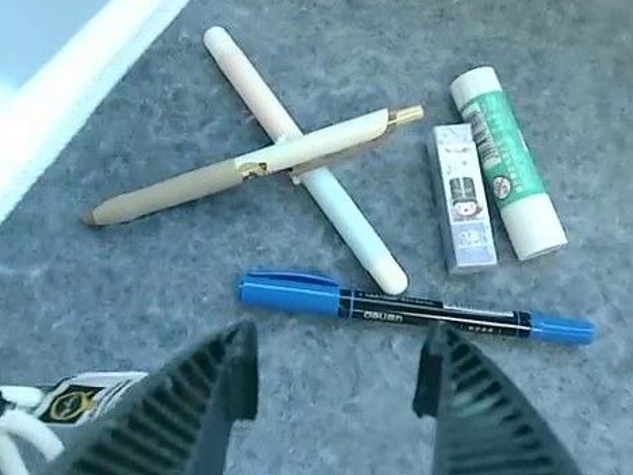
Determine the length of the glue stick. ~8.3 centimetres.
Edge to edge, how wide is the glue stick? ~1.9 centimetres.
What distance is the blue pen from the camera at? ~23.7 centimetres.
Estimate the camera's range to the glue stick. ~24.6 centimetres.
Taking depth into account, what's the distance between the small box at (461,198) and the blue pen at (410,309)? ~4.9 centimetres.
